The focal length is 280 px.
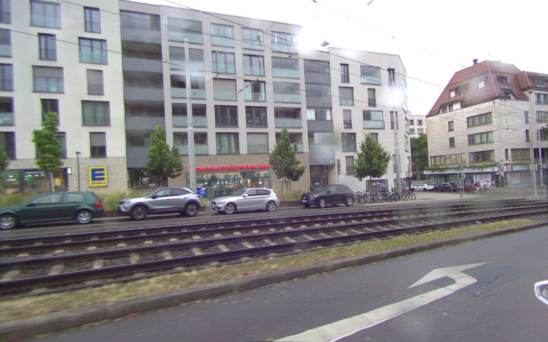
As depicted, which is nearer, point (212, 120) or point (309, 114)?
point (212, 120)

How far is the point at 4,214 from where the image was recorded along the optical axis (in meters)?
11.1

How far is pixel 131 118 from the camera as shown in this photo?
2757cm

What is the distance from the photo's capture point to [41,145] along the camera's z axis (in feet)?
48.7

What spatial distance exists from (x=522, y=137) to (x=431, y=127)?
14.8 m

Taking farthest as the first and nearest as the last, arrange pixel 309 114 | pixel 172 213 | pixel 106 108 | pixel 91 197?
pixel 309 114 > pixel 106 108 > pixel 172 213 > pixel 91 197

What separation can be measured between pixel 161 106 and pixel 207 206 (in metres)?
16.1

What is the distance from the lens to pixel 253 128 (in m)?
31.7

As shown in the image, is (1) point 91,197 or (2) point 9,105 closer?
(1) point 91,197

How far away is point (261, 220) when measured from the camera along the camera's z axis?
11.4 m

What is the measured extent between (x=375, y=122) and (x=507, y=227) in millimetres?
31023

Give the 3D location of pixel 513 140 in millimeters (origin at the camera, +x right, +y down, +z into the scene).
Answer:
(41196, -5499, 48712)

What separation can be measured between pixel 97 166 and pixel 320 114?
25.9 m

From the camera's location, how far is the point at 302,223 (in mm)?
10081

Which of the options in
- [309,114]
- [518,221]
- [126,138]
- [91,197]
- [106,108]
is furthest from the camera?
[309,114]

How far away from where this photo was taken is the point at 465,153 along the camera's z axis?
172 feet

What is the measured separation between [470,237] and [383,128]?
109ft

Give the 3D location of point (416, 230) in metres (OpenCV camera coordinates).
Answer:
(3.69, 1.46, 7.36)

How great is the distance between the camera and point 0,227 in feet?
35.6

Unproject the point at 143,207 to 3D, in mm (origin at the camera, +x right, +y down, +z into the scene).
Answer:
(-6483, 1614, 13797)

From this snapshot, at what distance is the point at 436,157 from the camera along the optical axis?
60399 mm

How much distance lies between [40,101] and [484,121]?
62.4 metres

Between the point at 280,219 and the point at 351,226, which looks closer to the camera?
the point at 351,226
